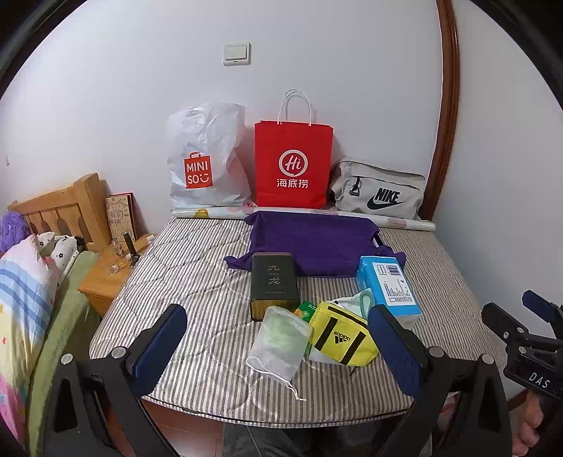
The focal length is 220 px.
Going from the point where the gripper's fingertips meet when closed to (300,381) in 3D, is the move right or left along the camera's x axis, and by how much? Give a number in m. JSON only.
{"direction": "right", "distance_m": 0.034}

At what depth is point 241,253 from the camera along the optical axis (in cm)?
51.5

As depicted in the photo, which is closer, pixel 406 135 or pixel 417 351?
pixel 417 351

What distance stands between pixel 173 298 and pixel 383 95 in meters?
0.873

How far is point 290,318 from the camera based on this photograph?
30.6 centimetres

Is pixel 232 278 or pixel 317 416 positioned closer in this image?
pixel 317 416

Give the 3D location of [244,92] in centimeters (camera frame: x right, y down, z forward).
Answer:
(-11.1, -49.3, 57.0)

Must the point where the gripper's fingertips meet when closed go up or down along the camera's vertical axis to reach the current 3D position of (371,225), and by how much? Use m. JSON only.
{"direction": "up", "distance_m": 0.089}

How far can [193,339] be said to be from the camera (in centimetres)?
32.3

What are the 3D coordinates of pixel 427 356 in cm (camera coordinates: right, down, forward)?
(5.7, 4.3, 6.0)

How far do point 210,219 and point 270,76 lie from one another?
50.8cm

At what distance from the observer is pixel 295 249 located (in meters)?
0.524

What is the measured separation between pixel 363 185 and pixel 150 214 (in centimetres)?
84.9

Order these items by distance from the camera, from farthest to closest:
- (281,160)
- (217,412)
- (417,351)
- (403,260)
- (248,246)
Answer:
(281,160)
(248,246)
(403,260)
(217,412)
(417,351)

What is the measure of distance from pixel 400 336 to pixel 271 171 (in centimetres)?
61.2

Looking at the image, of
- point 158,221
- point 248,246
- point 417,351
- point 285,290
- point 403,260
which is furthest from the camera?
point 158,221

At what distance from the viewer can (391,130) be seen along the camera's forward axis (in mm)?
635

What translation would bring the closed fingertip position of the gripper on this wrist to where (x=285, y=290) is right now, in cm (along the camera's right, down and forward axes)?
(1.2, 4.1, 21.4)

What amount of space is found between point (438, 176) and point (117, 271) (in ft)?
4.362

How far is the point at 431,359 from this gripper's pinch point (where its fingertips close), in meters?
0.094

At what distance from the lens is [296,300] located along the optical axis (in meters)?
0.334

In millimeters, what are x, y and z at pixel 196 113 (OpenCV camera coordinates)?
(-226, -363, 490)

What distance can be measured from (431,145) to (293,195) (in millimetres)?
632

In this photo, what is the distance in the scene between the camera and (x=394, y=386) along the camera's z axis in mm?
258

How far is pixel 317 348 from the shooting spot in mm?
283

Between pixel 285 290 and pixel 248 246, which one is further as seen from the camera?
pixel 248 246

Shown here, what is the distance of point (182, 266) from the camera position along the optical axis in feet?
1.531
